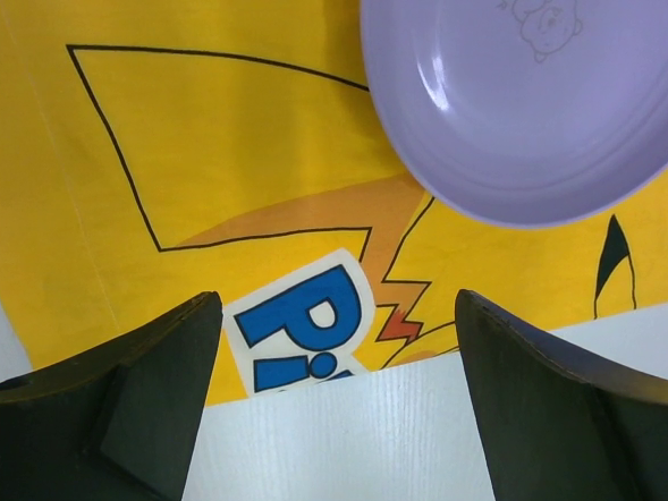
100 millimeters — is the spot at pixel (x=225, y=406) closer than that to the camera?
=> No
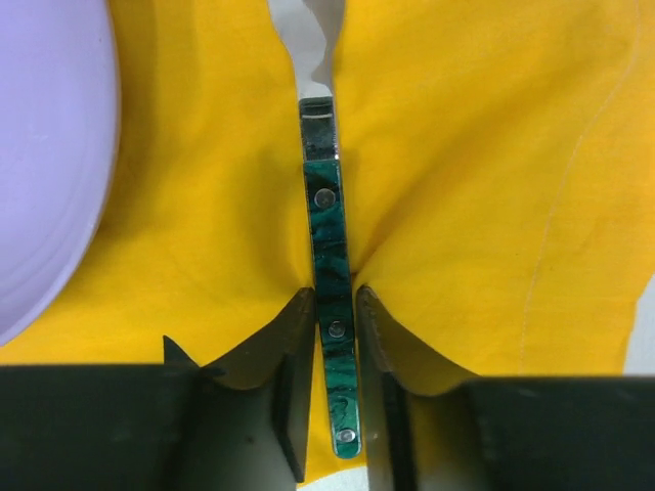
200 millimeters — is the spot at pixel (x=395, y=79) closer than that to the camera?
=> Yes
